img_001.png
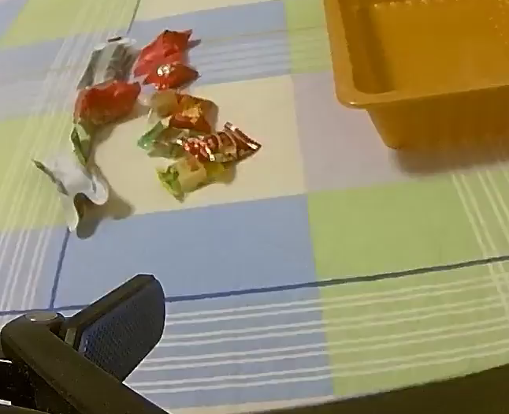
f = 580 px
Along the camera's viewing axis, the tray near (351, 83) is 0.365 m out.
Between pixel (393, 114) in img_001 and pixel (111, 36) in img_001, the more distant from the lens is pixel (111, 36) in img_001.
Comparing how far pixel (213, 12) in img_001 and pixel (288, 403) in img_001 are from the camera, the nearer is pixel (288, 403) in img_001.
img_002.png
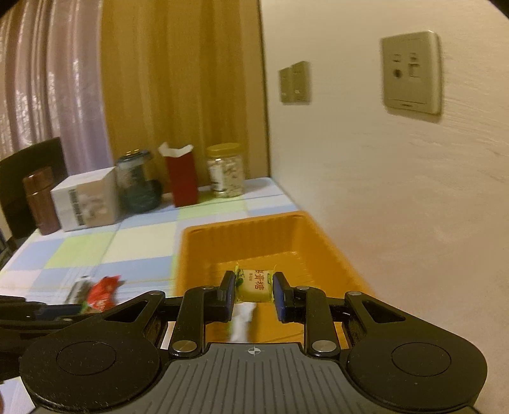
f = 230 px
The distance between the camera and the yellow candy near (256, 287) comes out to 0.135 m.
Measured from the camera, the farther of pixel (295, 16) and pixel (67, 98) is pixel (67, 98).
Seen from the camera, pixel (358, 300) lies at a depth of 0.081 m.
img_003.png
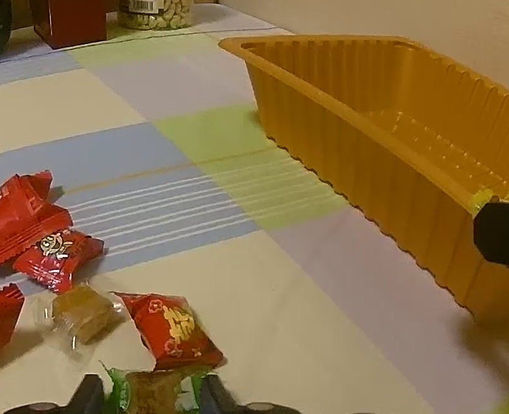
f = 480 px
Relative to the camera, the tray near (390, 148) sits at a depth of 0.217 m.
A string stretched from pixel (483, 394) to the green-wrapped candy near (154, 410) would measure 0.145 m.
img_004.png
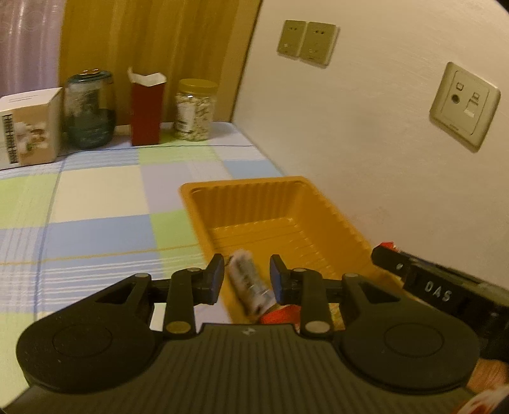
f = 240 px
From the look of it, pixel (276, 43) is 0.481 m from the camera.
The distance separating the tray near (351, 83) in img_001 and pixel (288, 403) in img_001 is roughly 0.198 m.
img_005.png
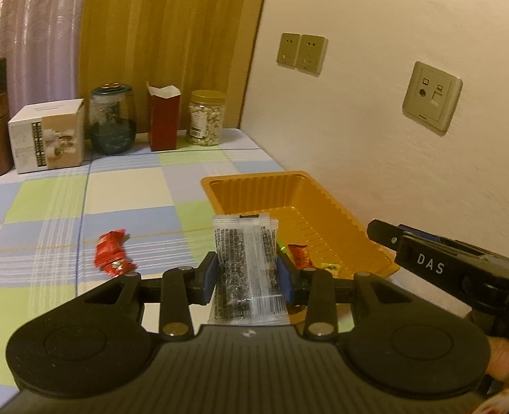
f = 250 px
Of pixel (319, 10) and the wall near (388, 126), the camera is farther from pixel (319, 10).
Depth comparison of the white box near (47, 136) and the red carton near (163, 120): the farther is the red carton.
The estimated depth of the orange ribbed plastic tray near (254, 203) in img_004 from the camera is 0.360 m.
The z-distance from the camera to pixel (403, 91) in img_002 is 0.187 m.
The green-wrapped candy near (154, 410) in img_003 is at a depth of 0.147 m.
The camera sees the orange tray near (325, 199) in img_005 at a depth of 0.432 m.
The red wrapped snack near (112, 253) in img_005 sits 0.295 m from the camera.
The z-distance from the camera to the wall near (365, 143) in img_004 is 0.337 m.
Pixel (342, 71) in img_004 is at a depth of 0.344 m.
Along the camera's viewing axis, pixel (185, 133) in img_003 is 0.343 m out.
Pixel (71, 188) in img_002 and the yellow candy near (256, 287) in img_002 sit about 0.632 m from each other.
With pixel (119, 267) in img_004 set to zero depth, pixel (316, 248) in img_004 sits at 0.103 m.
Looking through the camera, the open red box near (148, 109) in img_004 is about 0.443 m away.
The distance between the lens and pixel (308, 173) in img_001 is 0.410 m.
